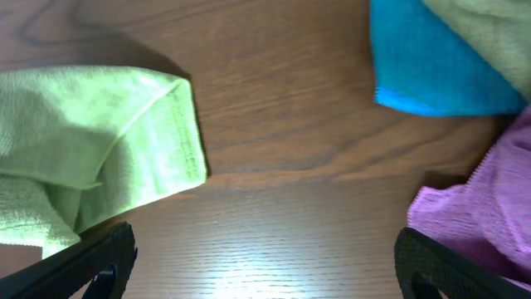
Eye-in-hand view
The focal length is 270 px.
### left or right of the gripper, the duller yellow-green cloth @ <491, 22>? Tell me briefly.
Right, as far as I can tell.

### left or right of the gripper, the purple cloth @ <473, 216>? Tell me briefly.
Right, as far as I can tell.

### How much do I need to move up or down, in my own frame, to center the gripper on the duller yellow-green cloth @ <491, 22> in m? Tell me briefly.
About 0.074 m up.

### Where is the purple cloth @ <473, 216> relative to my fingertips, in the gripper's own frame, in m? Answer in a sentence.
Go 0.158 m right, 0.059 m down and 0.091 m forward.

